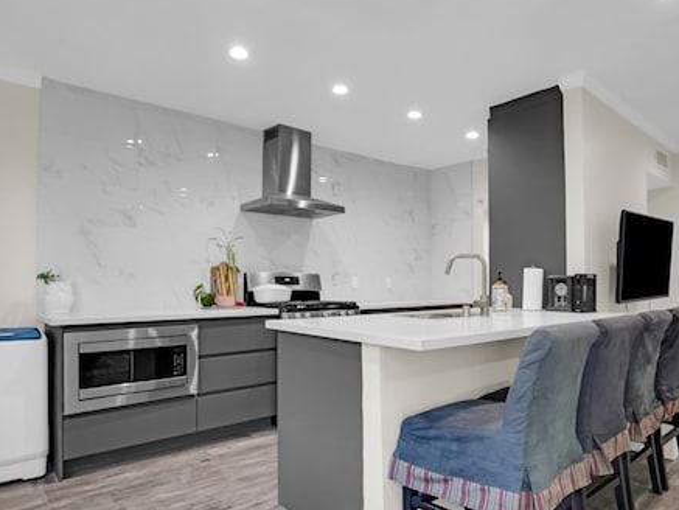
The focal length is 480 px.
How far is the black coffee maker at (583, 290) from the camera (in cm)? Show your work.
Endpoints: (583, 273), (583, 313)
Real size ≈ 24.6 cm
Apparent size = 313 - 273 = 40 px
Distance from the camera = focal length × real size / apparent size = 480 × 24.6 / 40 = 295.2 cm
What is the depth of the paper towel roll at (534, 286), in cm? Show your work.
Endpoints: (533, 266), (531, 310)
Real size ≈ 27.8 cm
Apparent size = √((533 - 531)² + (310 - 266)²) = 44 px
Distance from the camera = focal length × real size / apparent size = 480 × 27.8 / 44 = 303.3 cm
